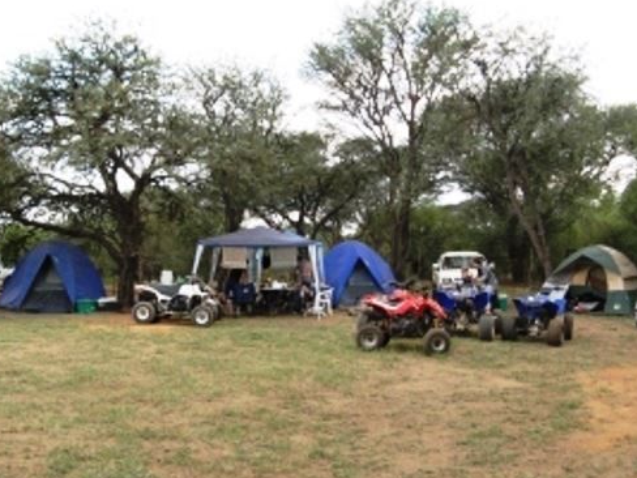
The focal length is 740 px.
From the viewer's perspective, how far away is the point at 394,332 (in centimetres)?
1119

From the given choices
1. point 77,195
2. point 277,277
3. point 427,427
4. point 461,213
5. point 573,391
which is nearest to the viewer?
point 427,427

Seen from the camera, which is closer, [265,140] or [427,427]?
[427,427]

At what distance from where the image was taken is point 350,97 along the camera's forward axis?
25.1m

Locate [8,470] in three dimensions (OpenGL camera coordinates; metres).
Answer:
(-2.13, -1.59, -5.05)

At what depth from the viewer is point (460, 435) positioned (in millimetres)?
6175

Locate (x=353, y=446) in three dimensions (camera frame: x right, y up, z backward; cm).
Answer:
(27, -164, -583)

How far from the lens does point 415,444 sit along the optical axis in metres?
5.89

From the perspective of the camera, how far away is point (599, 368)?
31.3 ft

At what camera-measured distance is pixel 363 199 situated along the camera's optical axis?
28433mm

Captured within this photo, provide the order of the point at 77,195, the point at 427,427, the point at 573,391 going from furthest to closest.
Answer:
the point at 77,195 → the point at 573,391 → the point at 427,427

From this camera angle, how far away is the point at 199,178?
17726 mm

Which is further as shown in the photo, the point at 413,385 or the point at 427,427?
the point at 413,385

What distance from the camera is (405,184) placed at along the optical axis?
24234 millimetres

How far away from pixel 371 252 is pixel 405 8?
937 cm

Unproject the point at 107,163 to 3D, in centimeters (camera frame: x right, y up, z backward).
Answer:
(-483, 172, -1701)

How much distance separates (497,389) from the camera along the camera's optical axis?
8.12 meters

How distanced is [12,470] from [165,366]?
439 centimetres

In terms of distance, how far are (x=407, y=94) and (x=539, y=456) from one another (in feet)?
65.5

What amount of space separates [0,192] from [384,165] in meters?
13.6

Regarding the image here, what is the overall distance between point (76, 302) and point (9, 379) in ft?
30.1

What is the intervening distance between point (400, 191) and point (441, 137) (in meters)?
2.21

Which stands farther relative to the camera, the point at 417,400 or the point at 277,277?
the point at 277,277
